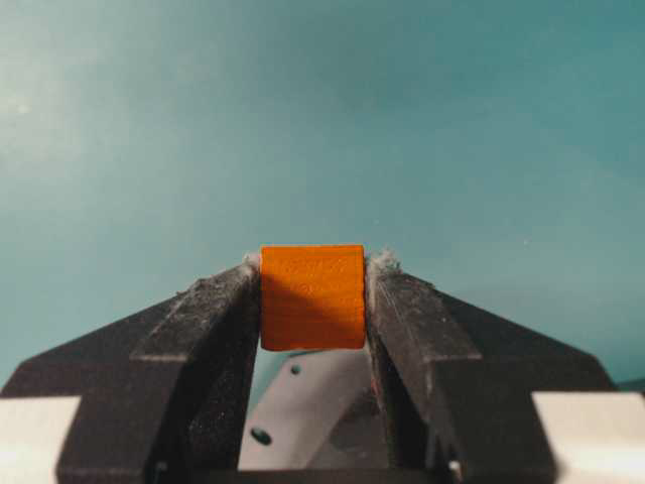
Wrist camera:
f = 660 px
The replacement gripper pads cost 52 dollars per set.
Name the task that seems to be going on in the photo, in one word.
Grasping
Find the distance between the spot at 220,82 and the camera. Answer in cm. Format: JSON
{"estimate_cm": 35.9}
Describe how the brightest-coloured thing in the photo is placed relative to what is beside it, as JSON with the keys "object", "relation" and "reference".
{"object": "orange block", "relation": "between", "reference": "dark gripper fingers"}
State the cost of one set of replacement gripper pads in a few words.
52 dollars per set
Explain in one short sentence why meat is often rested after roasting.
Resting helps the meat keep its juices when it is cut.
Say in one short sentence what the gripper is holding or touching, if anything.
The gripper is holding an orange block.
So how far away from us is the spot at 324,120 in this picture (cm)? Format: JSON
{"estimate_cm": 35.2}
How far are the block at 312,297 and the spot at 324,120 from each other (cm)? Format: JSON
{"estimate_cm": 21.4}
